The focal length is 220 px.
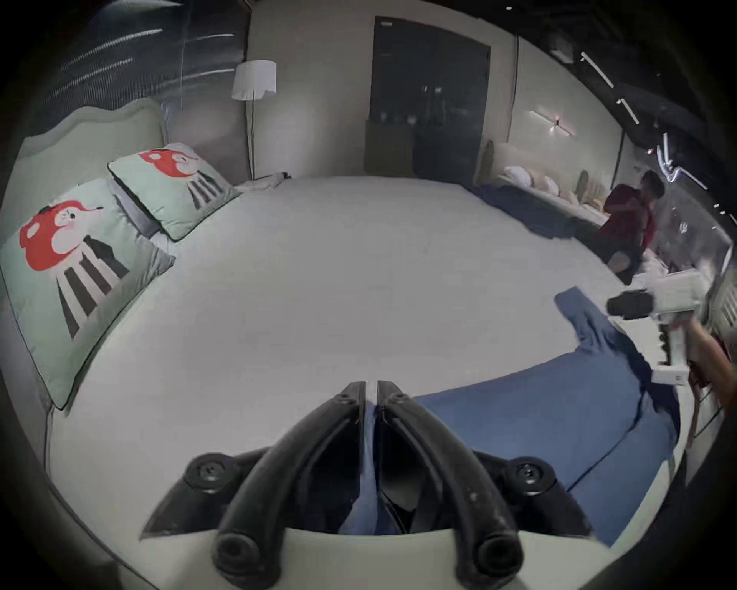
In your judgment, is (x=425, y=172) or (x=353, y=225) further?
(x=425, y=172)

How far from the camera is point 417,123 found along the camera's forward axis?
1.964 metres

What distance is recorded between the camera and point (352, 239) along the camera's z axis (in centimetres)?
43.6

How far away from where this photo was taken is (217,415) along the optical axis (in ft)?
0.539

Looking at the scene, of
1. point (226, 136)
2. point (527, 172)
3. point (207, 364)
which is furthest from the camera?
point (527, 172)

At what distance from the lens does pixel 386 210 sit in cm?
58.2

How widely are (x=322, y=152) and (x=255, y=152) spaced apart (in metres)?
0.758

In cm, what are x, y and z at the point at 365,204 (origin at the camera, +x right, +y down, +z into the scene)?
(-1.0, -27.4, 61.9)

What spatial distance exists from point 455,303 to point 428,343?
9.1 centimetres

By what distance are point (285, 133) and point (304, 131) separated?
0.700 ft

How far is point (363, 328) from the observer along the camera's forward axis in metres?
0.264

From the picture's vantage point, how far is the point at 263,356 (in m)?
0.225

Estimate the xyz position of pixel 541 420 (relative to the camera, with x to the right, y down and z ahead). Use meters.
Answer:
(0.182, 0.131, 0.158)

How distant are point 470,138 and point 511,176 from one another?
69.7 cm

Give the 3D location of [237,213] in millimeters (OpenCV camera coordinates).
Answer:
(-408, -256, 570)

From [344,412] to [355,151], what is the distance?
258.8 centimetres

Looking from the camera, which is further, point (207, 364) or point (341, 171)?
point (341, 171)

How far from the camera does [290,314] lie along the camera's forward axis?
276 mm

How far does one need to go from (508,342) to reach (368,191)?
67.6 centimetres

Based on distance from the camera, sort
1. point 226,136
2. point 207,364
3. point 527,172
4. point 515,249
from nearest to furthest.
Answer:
1. point 207,364
2. point 515,249
3. point 226,136
4. point 527,172

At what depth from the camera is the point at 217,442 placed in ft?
0.472

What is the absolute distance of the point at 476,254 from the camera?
422 millimetres

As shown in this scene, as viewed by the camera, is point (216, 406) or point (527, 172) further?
point (527, 172)
